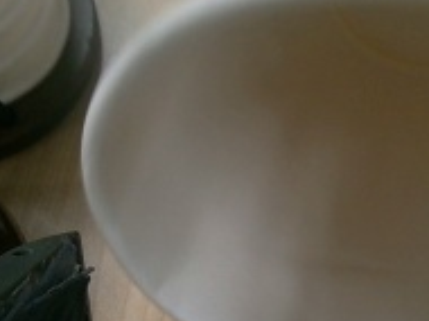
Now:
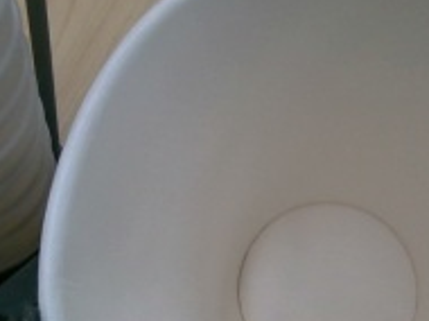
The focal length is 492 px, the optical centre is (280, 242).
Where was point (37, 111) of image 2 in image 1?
out of view
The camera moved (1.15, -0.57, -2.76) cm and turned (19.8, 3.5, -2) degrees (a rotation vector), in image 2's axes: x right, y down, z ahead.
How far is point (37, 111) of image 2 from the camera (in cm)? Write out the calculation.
Match in image 1: out of view, so can't triangulate
Estimated depth ≈ 17.2 cm
